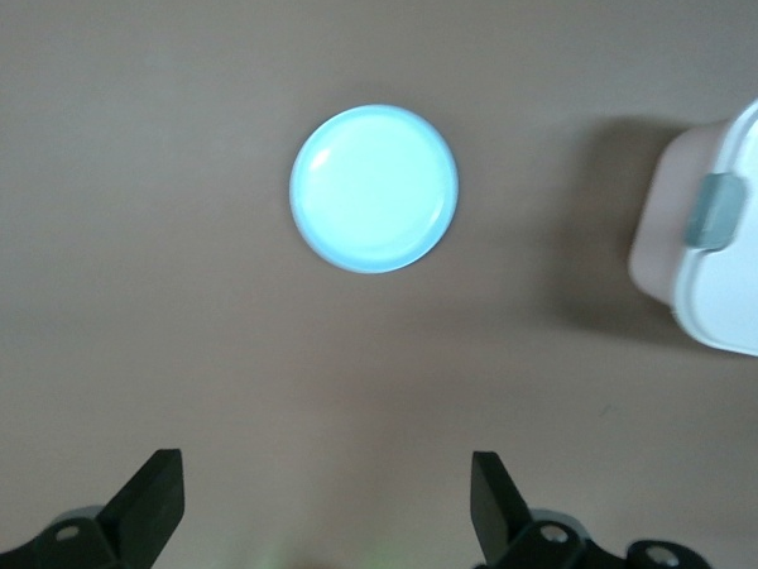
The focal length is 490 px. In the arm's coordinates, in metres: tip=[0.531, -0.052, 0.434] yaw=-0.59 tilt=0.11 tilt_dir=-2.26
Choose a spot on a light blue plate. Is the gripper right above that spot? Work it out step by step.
Light blue plate: pixel (374, 173)
Spot straight below the gripper: (353, 273)
Gap right in the image ≈ 0.028 m
Gap up in the image ≈ 0.116 m
Image right, in the arm's axes = (cos(yaw), sin(yaw)) = (cos(-0.59), sin(-0.59)) = (0.831, -0.556)
Image up, in the arm's axes = (-sin(yaw), cos(yaw)) = (0.556, 0.831)
Move = gap right × image right + gap up × image up = 0.028 × (0.831, -0.556) + 0.116 × (0.556, 0.831) = (0.088, 0.081) m
Target = tip + move = (0.531, -0.052) + (0.088, 0.081) = (0.619, 0.029) m
Distance to move = √(0.088² + 0.081²) = 0.120 m
Lined up (within 0.02 m)? 0.120 ≥ 0.02, so no
